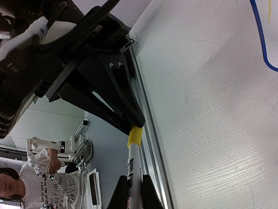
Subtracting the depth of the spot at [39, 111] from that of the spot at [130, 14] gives -1.08 m.
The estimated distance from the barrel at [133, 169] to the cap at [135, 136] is 0.04 m.
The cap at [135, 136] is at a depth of 0.13 m.
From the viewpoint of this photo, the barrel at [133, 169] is 0.10 m away.
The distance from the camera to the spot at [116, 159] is 0.49 m.
